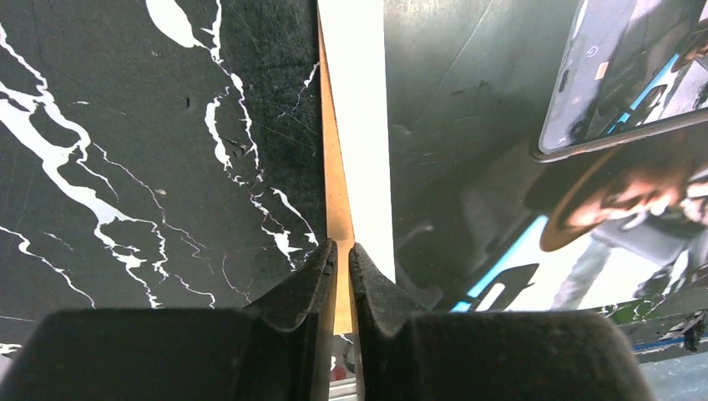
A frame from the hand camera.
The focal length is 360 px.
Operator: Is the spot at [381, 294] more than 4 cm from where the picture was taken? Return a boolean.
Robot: true
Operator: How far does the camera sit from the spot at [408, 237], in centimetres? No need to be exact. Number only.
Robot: 17
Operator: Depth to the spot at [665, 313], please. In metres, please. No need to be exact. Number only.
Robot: 0.30
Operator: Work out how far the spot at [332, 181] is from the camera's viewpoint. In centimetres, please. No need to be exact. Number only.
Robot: 14
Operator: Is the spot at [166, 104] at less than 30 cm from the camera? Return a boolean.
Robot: true
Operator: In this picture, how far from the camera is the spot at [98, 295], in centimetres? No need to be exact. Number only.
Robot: 17
